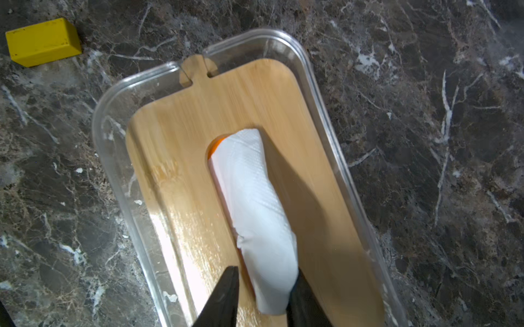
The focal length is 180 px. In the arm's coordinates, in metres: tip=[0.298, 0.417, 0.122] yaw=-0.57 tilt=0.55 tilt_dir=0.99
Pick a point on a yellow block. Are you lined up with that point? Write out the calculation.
Yellow block: pixel (42, 41)
Where the gripper would land: (260, 272)
Gap right in the image ≈ -0.221 m
Gap up in the image ≈ 0.174 m
Image right, in the arm's axes = (cos(yaw), sin(yaw)) = (cos(-0.57), sin(-0.57)) = (0.842, -0.540)
Image up, in the arm's axes = (-sin(yaw), cos(yaw)) = (0.540, 0.842)
Move = gap right * image right + gap up * image up = -0.221 * (0.842, -0.540) + 0.174 * (0.540, 0.842) = (-0.092, 0.266) m
Target = tip + move = (0.298, 0.417) + (-0.092, 0.266) = (0.206, 0.683) m
Length of the move = sqrt((-0.092)^2 + 0.266^2) = 0.281 m
Lined up (within 0.02 m)? 0.281 >= 0.02, so no
